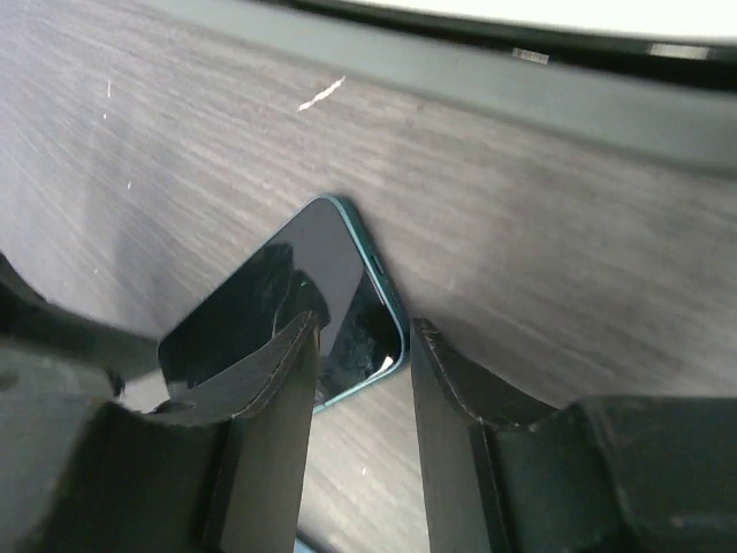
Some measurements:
1. which way to nudge the arm for the phone, left or right
left
2. Moving forward 0.6 inches along where it's aimed, does the hand stay short of the phone?
yes
